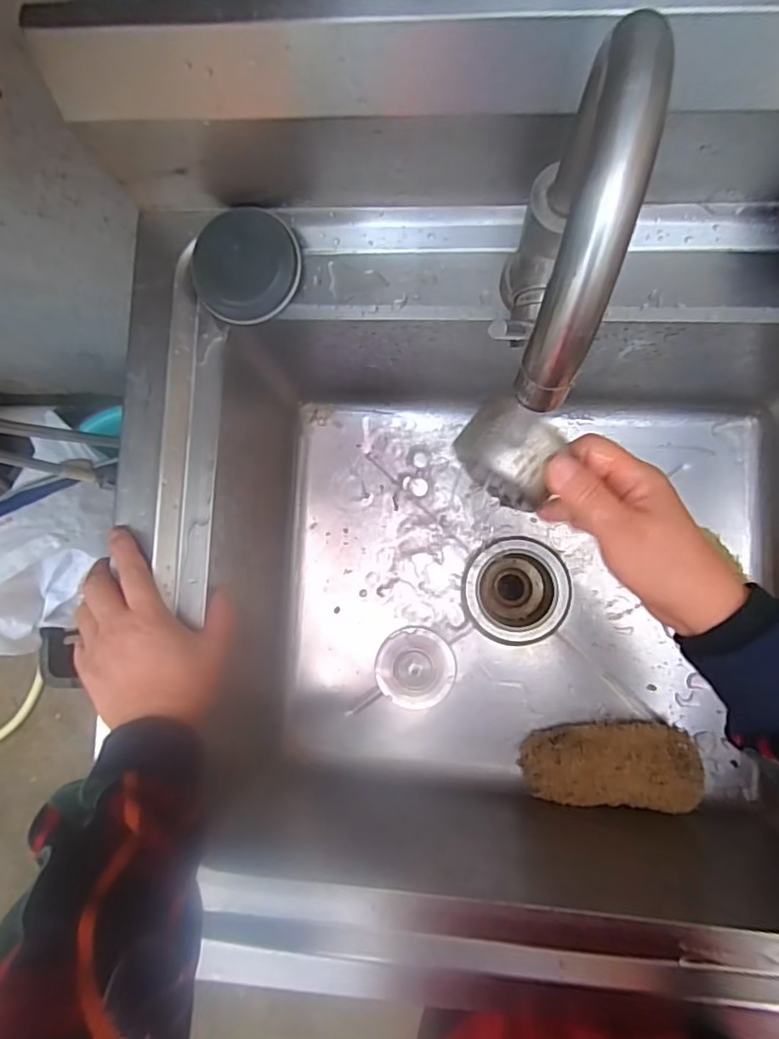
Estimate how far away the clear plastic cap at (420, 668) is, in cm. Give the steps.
Edge pixels: (415, 626), (415, 711)
Physical size ≈ 9.0 cm
Size in pixels = 711 - 626 = 85 px
Focal length ≈ 580 px
Depth = focal length × physical size / size in pixels = 580 × 9.0 / 85 = 61.4 cm
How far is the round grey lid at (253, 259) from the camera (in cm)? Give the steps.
Edge pixels: (246, 207), (246, 326)
Physical size ≈ 8.9 cm
Size in pixels = 326 - 207 = 119 px
Depth = focal length × physical size / size in pixels = 580 × 8.9 / 119 = 43.4 cm
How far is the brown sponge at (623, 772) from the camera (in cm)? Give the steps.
Edge pixels: (518, 757), (705, 771)
Physical size ≈ 18.5 cm
Size in pixels = √((705 - 518)² + (771 - 757)²) = 188 px
Depth = focal length × physical size / size in pixels = 580 × 18.5 / 188 = 57.1 cm
